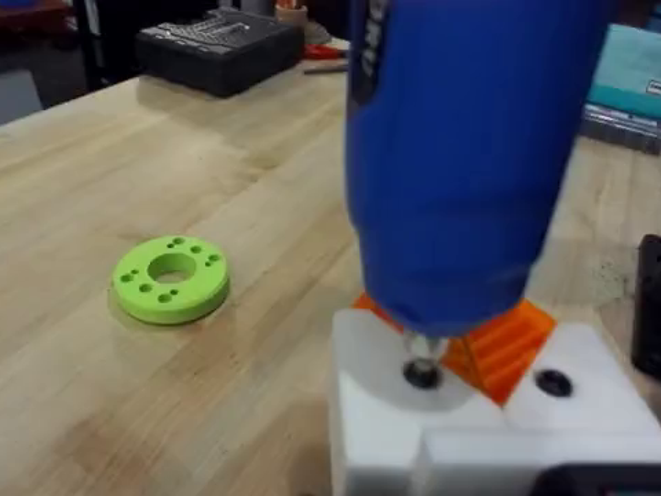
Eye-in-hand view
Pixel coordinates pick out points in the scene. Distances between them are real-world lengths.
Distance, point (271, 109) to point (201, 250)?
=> 35 cm
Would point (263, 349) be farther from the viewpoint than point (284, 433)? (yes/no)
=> Yes
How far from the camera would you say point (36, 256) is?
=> 42 cm
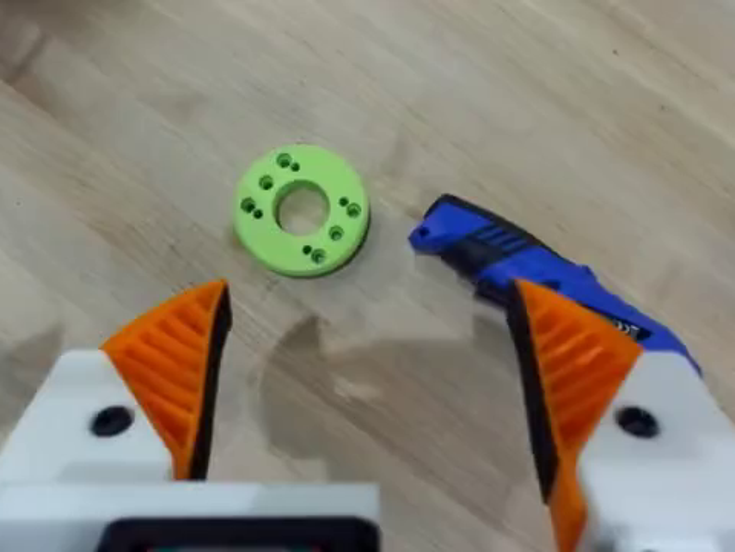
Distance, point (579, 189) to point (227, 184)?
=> 25 cm
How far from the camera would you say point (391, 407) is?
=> 38 cm
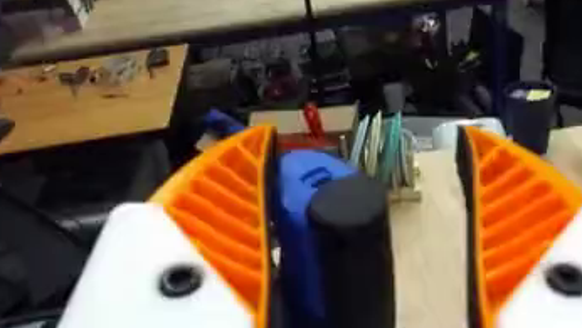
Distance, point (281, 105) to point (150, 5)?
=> 70 cm
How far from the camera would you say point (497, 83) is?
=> 246 cm
